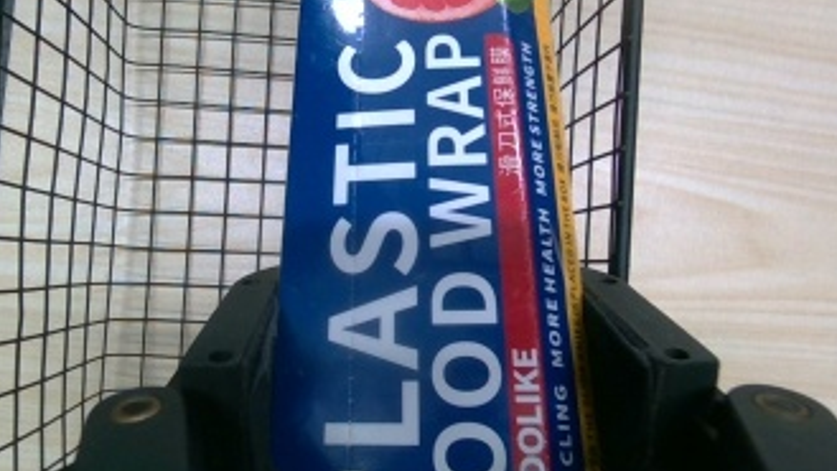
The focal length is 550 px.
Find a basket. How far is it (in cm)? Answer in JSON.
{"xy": [141, 54], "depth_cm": 19.6}
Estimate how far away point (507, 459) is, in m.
0.08
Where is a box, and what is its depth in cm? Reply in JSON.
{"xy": [433, 431], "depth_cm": 7.9}
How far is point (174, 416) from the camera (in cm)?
6.7
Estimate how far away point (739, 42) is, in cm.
21.2
